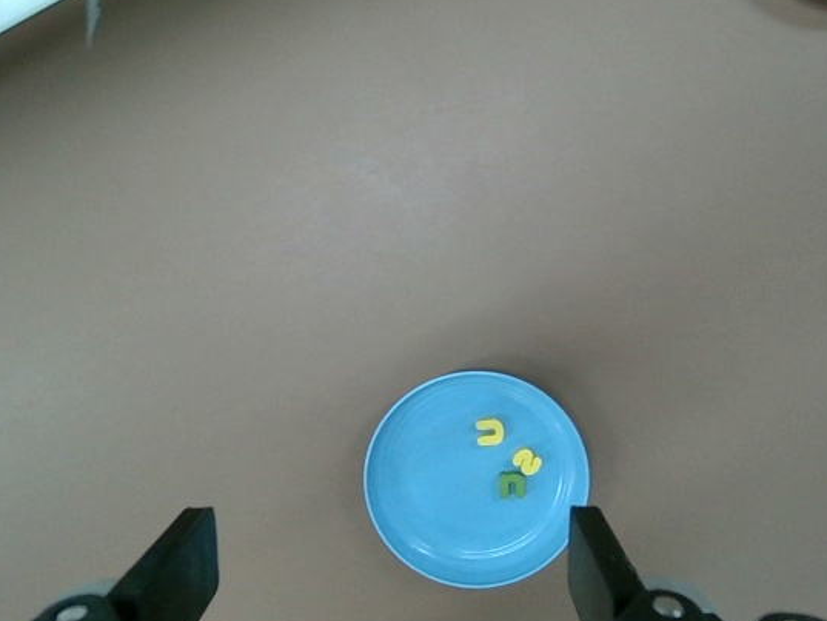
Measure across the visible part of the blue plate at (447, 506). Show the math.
Real span ~ 19.8 cm
Edge pixels: (428, 576), (522, 381)
Span in the image = sqrt((522 - 428)**2 + (576 - 381)**2) = 216 px
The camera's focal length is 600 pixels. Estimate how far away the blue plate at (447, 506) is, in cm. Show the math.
Distance from the camera = focal length * real span / span in the image = 600 * 19.8 / 216 = 55.0 cm
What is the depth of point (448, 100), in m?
0.52
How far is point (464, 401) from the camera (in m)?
0.54
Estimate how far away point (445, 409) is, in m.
0.54
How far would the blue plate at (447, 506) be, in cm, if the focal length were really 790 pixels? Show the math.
Distance from the camera = focal length * real span / span in the image = 790 * 19.8 / 216 = 72.4 cm
